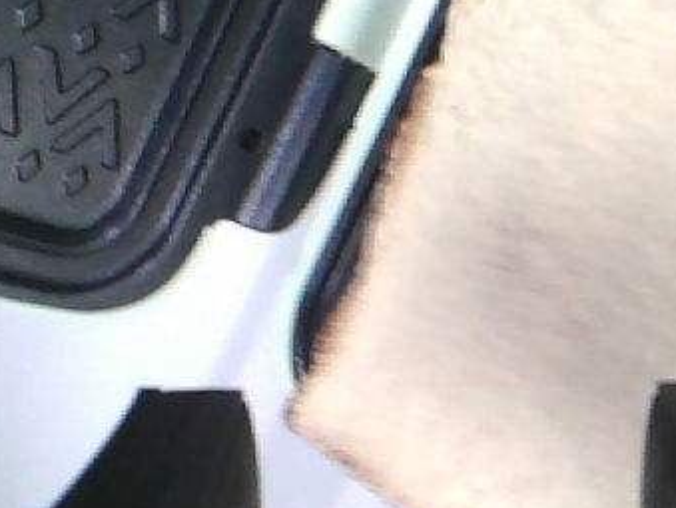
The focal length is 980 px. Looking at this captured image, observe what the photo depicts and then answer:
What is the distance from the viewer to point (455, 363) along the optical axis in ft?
0.664

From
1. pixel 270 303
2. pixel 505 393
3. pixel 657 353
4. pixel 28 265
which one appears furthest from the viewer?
pixel 270 303

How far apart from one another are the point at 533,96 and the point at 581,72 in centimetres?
1.2

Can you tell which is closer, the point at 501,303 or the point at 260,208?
the point at 501,303

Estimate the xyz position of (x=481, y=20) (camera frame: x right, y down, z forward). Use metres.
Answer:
(0.030, -0.048, 0.199)

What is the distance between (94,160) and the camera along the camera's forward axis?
24.8 cm

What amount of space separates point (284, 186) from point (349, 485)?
0.342 ft

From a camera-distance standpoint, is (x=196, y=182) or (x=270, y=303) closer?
(x=196, y=182)

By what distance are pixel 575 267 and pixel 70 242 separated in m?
0.131

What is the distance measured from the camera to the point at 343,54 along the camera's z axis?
266 millimetres

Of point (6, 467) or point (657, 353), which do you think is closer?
point (657, 353)

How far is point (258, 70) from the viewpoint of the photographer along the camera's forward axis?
258mm

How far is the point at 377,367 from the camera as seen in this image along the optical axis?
0.218 meters

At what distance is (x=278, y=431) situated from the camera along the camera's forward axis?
0.346 m

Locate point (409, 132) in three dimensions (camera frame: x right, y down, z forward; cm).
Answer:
(1.6, -2.8, 22.1)

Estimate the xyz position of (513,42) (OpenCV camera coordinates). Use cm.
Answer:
(3.6, -4.3, 19.6)

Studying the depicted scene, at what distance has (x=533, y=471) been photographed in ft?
0.610

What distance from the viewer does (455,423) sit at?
20.0 centimetres

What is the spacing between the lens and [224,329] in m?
0.377

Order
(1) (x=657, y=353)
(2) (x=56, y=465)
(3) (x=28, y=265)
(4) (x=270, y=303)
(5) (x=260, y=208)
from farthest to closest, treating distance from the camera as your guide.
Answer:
(2) (x=56, y=465) > (4) (x=270, y=303) > (5) (x=260, y=208) > (3) (x=28, y=265) > (1) (x=657, y=353)

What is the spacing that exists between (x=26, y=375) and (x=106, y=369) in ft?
0.203

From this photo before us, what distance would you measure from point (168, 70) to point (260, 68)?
24mm
